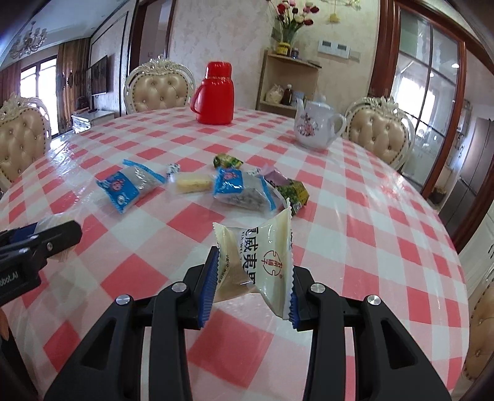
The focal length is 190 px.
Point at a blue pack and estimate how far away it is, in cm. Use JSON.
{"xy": [244, 190], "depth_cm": 24.6}
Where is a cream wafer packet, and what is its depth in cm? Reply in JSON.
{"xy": [256, 259], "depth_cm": 9.2}
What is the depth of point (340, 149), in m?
0.61
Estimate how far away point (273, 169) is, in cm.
29.7
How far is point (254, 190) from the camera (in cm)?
25.0
